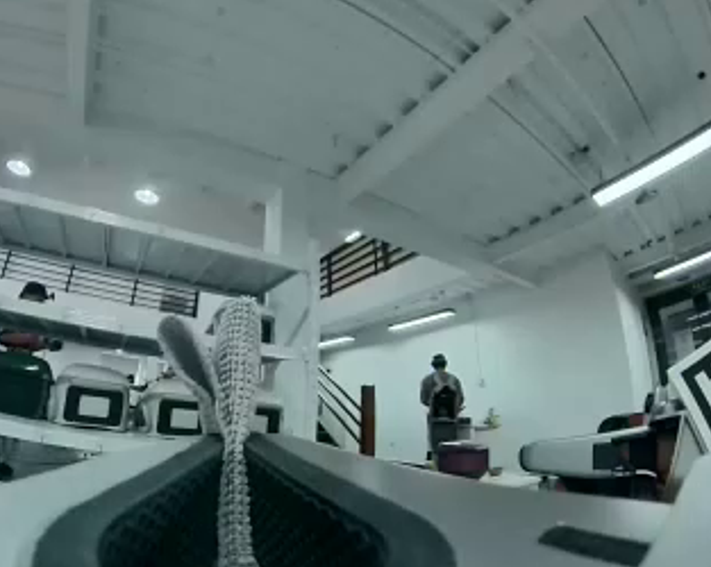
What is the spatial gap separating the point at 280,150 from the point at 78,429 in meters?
2.175

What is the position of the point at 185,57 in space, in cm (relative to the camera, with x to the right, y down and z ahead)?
(-85.8, -128.3, 150.8)

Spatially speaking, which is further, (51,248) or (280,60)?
(280,60)

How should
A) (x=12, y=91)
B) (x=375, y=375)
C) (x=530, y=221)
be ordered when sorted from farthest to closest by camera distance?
(x=375, y=375) > (x=530, y=221) > (x=12, y=91)

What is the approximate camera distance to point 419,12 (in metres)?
1.531

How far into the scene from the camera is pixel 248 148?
90.77 inches

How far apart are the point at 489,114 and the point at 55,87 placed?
2.818 m

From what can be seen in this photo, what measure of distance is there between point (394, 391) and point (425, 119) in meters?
4.660

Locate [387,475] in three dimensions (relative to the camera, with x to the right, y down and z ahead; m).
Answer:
(0.011, 0.050, 0.087)

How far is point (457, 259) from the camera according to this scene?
12.260 feet

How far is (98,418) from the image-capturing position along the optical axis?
1024 millimetres

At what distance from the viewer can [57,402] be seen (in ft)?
3.023

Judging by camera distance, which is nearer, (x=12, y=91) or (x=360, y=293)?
(x=12, y=91)

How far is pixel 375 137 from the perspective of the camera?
2360 millimetres

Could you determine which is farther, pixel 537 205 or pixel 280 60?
pixel 537 205

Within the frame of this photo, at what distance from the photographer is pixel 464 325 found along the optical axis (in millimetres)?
5376

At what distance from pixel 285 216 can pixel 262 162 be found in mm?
474

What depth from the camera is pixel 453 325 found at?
5.501 meters

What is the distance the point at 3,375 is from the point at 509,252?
13.872 feet

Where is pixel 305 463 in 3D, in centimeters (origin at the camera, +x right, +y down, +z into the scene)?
(-1.1, 5.1, 9.1)

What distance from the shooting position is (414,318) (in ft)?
19.135

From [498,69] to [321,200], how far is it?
4.902ft

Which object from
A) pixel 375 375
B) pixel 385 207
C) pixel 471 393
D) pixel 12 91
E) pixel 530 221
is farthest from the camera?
pixel 375 375
